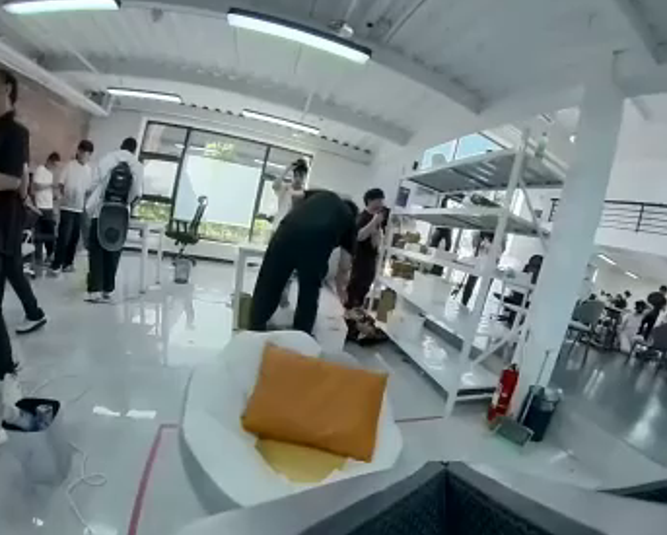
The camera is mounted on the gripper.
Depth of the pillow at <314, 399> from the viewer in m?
1.09 m
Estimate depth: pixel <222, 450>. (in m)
0.85 m
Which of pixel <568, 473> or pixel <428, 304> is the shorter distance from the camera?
pixel <568, 473>
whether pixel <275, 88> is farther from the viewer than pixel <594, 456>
yes
